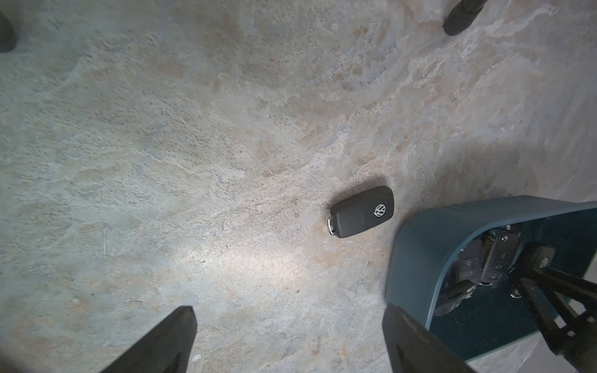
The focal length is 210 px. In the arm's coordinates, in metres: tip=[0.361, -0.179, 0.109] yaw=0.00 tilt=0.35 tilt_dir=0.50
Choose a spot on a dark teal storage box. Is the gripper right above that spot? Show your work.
Dark teal storage box: at (420, 252)
Spot straight below the gripper: (256, 224)
Gap right in the image ≈ 0.144 m
Gap up in the image ≈ -0.029 m
Image right, in the arm's axes = (cos(yaw), sin(yaw)) = (cos(0.00), sin(0.00)) = (1.000, 0.000)
Image up, in the arm's axes = (-sin(yaw), cos(yaw)) = (0.000, 1.000)
Move = gap right × image right + gap up × image up = 0.144 × (1.000, 0.000) + (-0.029) × (0.000, 1.000) = (0.144, -0.029) m
New position = tip + move = (0.361, -0.179) + (0.144, -0.029) = (0.505, -0.208) m
Length of the move = √(0.144² + (-0.029)²) = 0.147 m
Lined up (within 0.02 m)? 0.147 ≥ 0.02, so no
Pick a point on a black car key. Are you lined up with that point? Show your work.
Black car key: at (362, 211)
Spot straight below the gripper: (256, 224)
Gap right in the image ≈ 0.093 m
Gap up in the image ≈ 0.007 m
Image right, in the arm's axes = (cos(yaw), sin(yaw)) = (cos(0.00), sin(0.00)) = (1.000, 0.000)
Image up, in the arm's axes = (-sin(yaw), cos(yaw)) = (0.000, 1.000)
Move = gap right × image right + gap up × image up = 0.093 × (1.000, 0.000) + 0.007 × (0.000, 1.000) = (0.093, 0.007) m
New position = tip + move = (0.361, -0.179) + (0.093, 0.007) = (0.454, -0.172) m
Length of the move = √(0.093² + 0.007²) = 0.093 m
Lined up (within 0.02 m)? 0.093 ≥ 0.02, so no
